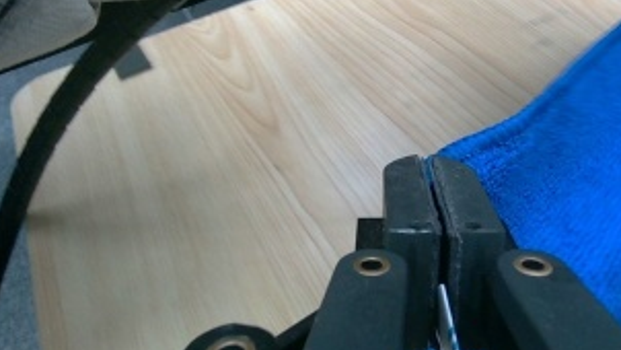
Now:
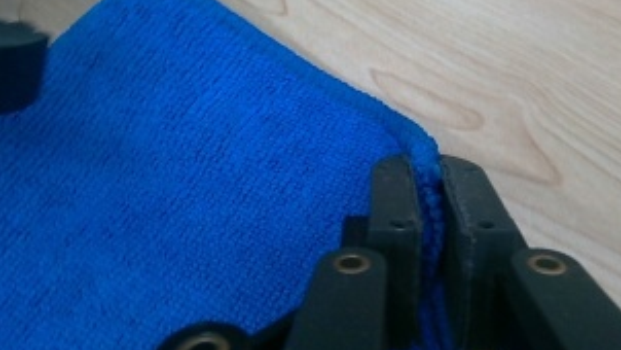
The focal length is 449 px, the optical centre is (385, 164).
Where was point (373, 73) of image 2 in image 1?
out of view
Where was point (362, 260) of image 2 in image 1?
on the gripper
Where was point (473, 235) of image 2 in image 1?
on the gripper
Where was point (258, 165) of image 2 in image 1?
out of view
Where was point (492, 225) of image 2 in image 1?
on the gripper
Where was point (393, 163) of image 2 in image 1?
on the gripper
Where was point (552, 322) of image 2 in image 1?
on the gripper
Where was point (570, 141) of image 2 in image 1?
out of view
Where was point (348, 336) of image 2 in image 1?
on the gripper
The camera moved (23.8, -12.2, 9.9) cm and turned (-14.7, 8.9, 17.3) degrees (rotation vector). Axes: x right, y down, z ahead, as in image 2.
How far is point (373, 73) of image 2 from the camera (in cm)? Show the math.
Same point in image 1: out of view, so can't triangulate
Estimated depth ~ 13.4 cm
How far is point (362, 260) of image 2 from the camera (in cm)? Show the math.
Same point in image 1: it moves with the camera, so can't triangulate
Estimated depth ~ 6.7 cm
